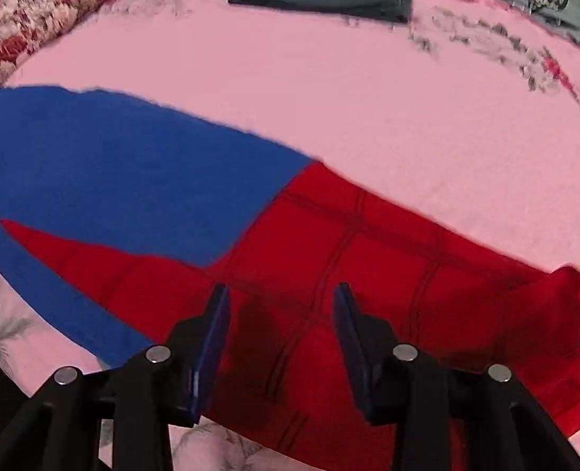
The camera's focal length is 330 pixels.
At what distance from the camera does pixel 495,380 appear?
6.5 cm
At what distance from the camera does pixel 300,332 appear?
14.4 cm
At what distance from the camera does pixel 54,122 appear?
23.4 cm
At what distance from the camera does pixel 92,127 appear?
22.6 cm
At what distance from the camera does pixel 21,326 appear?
14.4 cm
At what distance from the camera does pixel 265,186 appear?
19.2 cm
